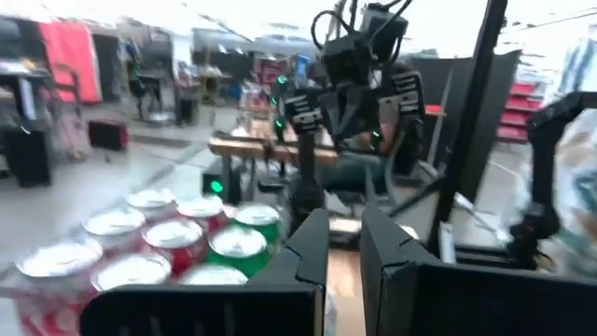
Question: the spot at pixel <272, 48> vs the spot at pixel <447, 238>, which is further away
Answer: the spot at pixel <272, 48>

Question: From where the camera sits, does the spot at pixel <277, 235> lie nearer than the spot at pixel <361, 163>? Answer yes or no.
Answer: yes

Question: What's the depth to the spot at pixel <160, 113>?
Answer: 5.459 m

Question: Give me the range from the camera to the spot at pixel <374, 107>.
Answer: 0.380 m

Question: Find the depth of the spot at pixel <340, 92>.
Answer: 0.402 m

